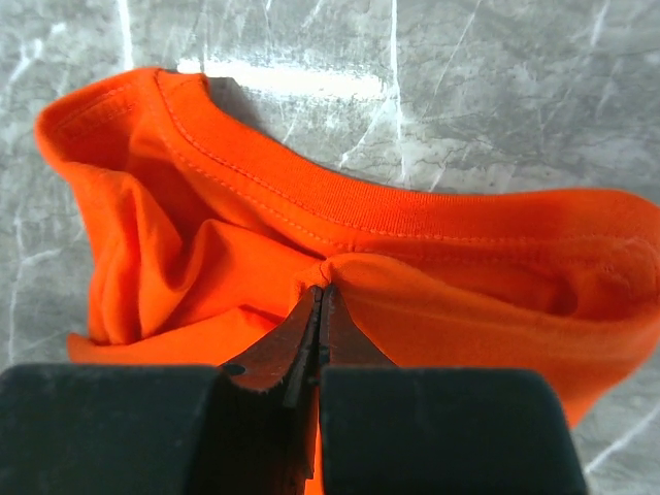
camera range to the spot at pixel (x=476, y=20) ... 13.4 centimetres
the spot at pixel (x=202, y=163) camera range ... 15.5 centimetres
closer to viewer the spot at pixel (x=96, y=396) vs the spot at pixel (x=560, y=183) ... the spot at pixel (x=96, y=396)
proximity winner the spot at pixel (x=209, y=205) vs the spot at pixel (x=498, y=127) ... the spot at pixel (x=498, y=127)
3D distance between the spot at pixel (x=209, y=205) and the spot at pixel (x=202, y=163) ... 1.9 centimetres
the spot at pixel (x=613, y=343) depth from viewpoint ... 13.6 centimetres
